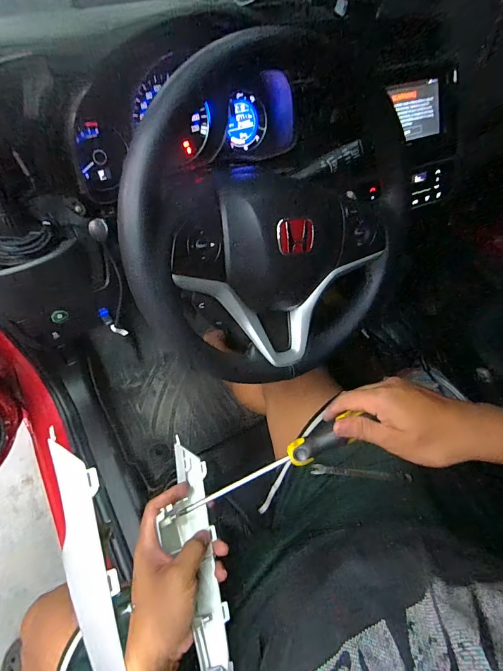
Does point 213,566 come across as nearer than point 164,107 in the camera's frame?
No

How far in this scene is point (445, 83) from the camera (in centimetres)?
67.8

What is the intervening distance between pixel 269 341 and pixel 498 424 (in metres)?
0.253

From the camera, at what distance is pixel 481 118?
64.4 cm

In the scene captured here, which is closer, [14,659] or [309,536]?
[309,536]

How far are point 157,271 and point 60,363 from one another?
0.659 m

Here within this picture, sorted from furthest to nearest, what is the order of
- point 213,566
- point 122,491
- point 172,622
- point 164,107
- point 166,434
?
point 166,434, point 122,491, point 213,566, point 172,622, point 164,107

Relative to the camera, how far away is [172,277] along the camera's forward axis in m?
0.353

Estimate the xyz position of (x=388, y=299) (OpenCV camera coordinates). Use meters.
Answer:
(0.342, -0.090, 0.888)

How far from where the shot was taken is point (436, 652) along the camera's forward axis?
0.262 m

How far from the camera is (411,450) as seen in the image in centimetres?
34.2

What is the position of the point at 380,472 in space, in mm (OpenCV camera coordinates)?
(181, 192, 501)

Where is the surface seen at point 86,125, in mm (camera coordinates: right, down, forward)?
(-235, -300, 508)

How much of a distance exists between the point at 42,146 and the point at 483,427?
0.583m

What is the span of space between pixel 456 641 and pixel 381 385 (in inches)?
8.01

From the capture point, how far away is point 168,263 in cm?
34.4

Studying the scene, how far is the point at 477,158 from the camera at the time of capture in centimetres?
67.3

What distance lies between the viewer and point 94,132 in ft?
1.698

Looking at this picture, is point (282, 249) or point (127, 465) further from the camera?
point (127, 465)

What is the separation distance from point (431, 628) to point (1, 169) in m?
0.589

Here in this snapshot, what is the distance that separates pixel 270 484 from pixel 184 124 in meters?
0.609

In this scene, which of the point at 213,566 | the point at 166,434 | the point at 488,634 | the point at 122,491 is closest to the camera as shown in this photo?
the point at 488,634

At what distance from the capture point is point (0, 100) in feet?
1.351
